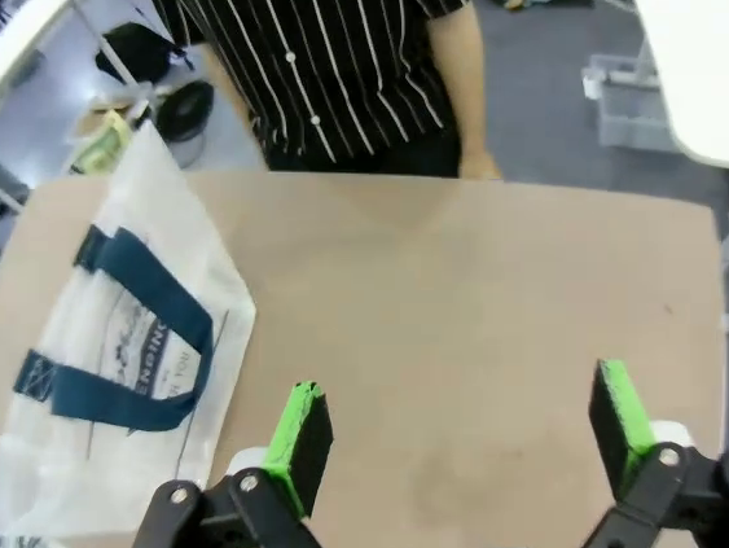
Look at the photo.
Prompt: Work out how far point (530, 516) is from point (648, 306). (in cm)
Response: About 25.3 cm

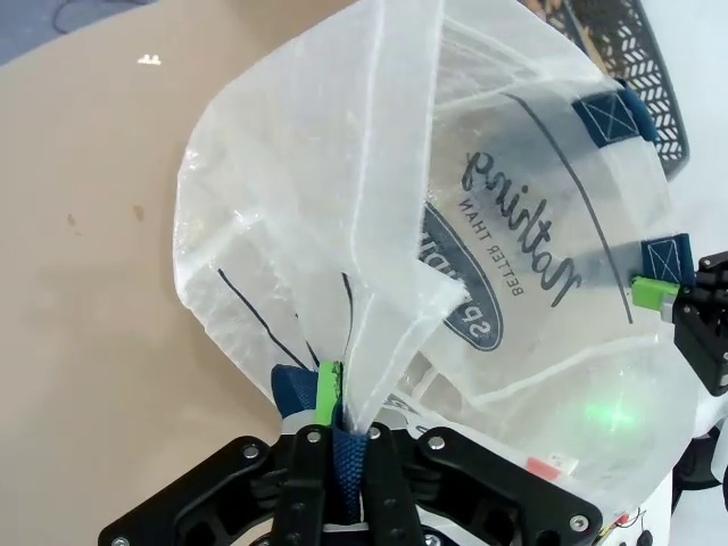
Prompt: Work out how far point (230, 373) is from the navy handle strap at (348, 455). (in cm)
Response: About 24.1 cm

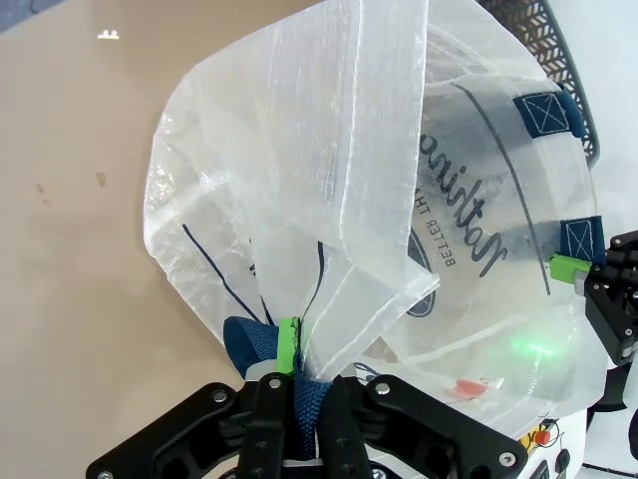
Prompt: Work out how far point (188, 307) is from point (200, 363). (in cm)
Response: About 5.4 cm

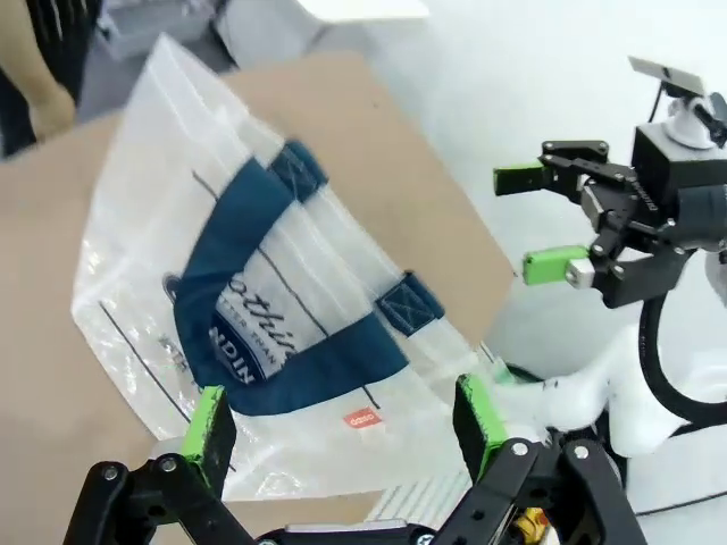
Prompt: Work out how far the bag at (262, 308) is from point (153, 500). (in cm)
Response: About 19.9 cm

